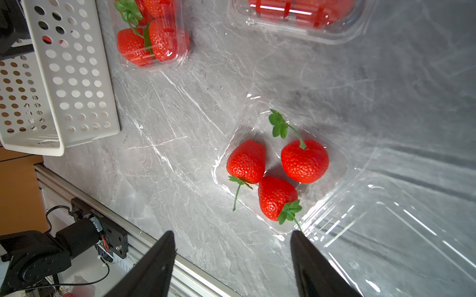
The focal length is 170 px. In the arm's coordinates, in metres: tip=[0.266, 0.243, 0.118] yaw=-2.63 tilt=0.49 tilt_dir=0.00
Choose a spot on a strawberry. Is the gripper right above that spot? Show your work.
Strawberry: at (247, 160)
Going straight down, the gripper lands at: (269, 180)
Error right in the picture ≈ -0.022 m
Error up in the picture ≈ 0.019 m
Picture right, in the arm's axes = (cos(yaw), sin(yaw)) = (cos(-2.63), sin(-2.63)) = (-0.872, -0.490)
Picture up, in the arm's axes = (-sin(yaw), cos(yaw)) = (0.490, -0.872)
Move = error right × picture right + error up × picture up = -0.022 × (-0.872, -0.490) + 0.019 × (0.490, -0.872) = (0.028, -0.006) m
New position = tip + move = (0.266, 0.243) + (0.028, -0.006) = (0.294, 0.237) m
Length of the move = √(0.028² + (-0.006)²) = 0.029 m
Lined up (within 0.02 m)? 0.029 ≥ 0.02, so no
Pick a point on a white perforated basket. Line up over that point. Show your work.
White perforated basket: at (58, 111)
Going straight down, the gripper lands at: (269, 180)
Error right in the picture ≈ -0.259 m
Error up in the picture ≈ 0.060 m
Picture right, in the arm's axes = (cos(yaw), sin(yaw)) = (cos(-2.63), sin(-2.63)) = (-0.872, -0.490)
Picture up, in the arm's axes = (-sin(yaw), cos(yaw)) = (0.490, -0.872)
Move = error right × picture right + error up × picture up = -0.259 × (-0.872, -0.490) + 0.060 × (0.490, -0.872) = (0.255, 0.075) m
New position = tip + move = (0.266, 0.243) + (0.255, 0.075) = (0.521, 0.318) m
Length of the move = √(0.255² + 0.075²) = 0.266 m
Lined up already (within 0.02 m)? 0.266 ≥ 0.02, so no
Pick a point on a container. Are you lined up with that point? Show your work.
Container: at (329, 22)
Going straight down, the gripper lands at: (269, 180)
Error right in the picture ≈ 0.039 m
Error up in the picture ≈ 0.122 m
Picture right, in the arm's axes = (cos(yaw), sin(yaw)) = (cos(-2.63), sin(-2.63)) = (-0.872, -0.490)
Picture up, in the arm's axes = (-sin(yaw), cos(yaw)) = (0.490, -0.872)
Move = error right × picture right + error up × picture up = 0.039 × (-0.872, -0.490) + 0.122 × (0.490, -0.872) = (0.026, -0.125) m
New position = tip + move = (0.266, 0.243) + (0.026, -0.125) = (0.292, 0.118) m
Length of the move = √(0.026² + (-0.125)²) = 0.128 m
Lined up (within 0.02 m)? 0.128 ≥ 0.02, so no
